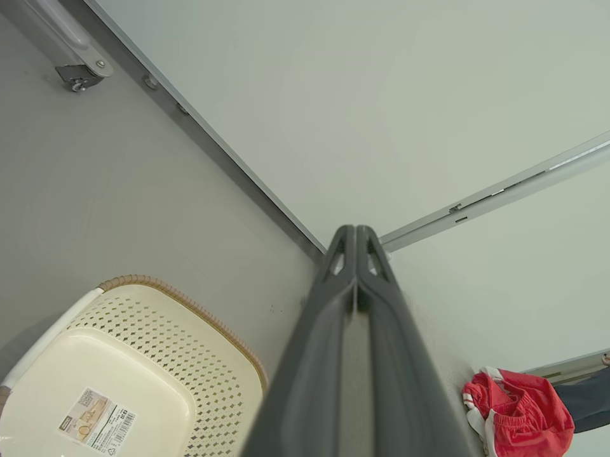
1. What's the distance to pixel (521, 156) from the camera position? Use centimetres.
Its depth is about 70 centimetres.
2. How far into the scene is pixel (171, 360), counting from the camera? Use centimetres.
About 52 centimetres.
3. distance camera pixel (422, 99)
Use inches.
Pixel (422, 99) sits about 26 inches away.
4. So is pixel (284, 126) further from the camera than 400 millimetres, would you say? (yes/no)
yes
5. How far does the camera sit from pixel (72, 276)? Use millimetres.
About 503 millimetres.
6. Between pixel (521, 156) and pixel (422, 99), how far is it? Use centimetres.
I get 30 centimetres.
